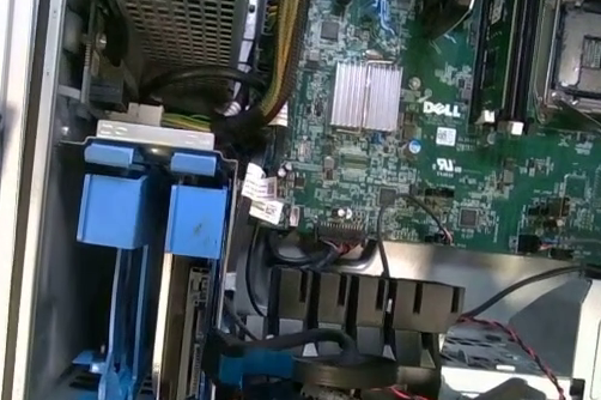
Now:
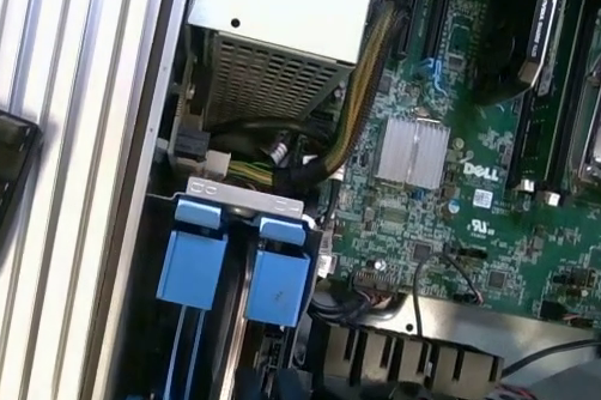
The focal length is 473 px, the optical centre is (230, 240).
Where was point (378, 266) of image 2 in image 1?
[342, 213]
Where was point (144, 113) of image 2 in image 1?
[39, 56]
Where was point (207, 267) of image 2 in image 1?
[125, 207]
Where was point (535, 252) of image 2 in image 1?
[506, 186]
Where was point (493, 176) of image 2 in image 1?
[455, 112]
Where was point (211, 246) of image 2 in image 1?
[127, 185]
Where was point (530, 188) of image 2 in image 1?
[491, 119]
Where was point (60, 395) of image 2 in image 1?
hidden
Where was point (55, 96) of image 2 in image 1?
[11, 80]
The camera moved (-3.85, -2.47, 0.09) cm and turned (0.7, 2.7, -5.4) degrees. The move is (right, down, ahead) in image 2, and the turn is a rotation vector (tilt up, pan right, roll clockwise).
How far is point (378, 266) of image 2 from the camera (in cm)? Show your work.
Same point in image 1: (342, 213)
Lens distortion: small
With the camera's turn undone = (342, 213) rotated by (-0.7, -2.7, 5.4) degrees = (320, 229)
Disparity in x = 320 - 378 = -58 px
Pixels from centre = 320 - 230 = 90 px
Depth = (focal length * move right - pixels from centre * move ahead) / disparity = (473 * (-3.85) - 90 * 0.09) / (-58) = (-1821.05 - 8.1) / (-58) = -1829.15 / (-58) = 31.5 cm
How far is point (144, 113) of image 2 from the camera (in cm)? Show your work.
Same point in image 1: (39, 56)
Lens distortion: small
With the camera's turn undone = (39, 56) rotated by (-0.7, -2.7, 5.4) degrees = (32, 41)
Disparity in x = 32 - 144 = -112 px
Pixels from centre = 32 - 230 = -198 px
Depth = (focal length * move right - pixels from centre * move ahead) / disparity = (473 * (-3.85) - (-198) * 0.09) / (-112) = (-1821.05 - (-17.82)) / (-112) = -1803.23 / (-112) = 16.1 cm
